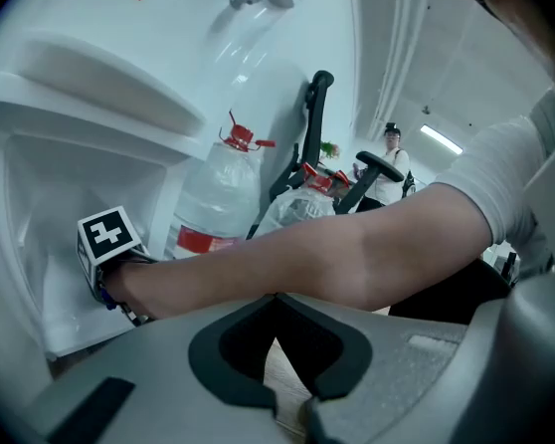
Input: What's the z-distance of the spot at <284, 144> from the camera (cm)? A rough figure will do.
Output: 91 centimetres.
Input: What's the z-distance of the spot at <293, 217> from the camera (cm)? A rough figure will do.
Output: 44 centimetres.
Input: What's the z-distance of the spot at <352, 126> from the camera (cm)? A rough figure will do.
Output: 246 centimetres.
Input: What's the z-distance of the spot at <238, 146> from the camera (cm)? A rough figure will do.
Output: 35 centimetres.
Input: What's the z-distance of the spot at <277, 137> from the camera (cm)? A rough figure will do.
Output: 80 centimetres.
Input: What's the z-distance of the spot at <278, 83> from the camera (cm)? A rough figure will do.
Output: 56 centimetres.
